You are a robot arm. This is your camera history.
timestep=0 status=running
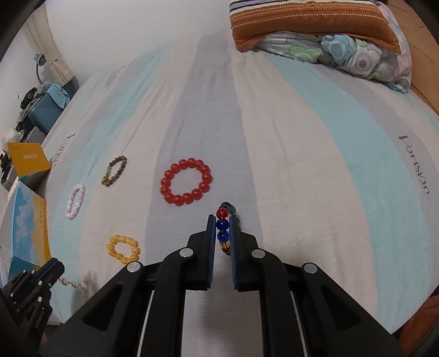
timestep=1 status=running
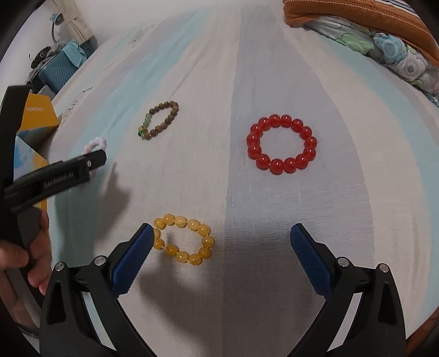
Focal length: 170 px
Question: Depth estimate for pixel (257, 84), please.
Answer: 0.218 meters

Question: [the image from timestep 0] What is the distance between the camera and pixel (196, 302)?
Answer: 0.147 meters

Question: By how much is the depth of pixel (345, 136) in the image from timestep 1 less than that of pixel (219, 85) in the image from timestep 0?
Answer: 0.230 meters

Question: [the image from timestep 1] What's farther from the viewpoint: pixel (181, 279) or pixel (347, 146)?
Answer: pixel (347, 146)

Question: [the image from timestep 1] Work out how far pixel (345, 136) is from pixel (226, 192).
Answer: 0.157 meters

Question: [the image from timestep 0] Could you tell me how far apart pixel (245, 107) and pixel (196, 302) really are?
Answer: 0.332 meters

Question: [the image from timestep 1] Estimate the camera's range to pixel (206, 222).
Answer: 0.139 meters

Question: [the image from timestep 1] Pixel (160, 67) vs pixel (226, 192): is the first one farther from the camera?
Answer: yes

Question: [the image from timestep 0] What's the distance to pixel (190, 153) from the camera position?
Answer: 0.261 meters

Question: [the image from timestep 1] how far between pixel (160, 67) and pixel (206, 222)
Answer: 0.359 meters

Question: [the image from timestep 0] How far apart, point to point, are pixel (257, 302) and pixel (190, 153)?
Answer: 0.225 meters

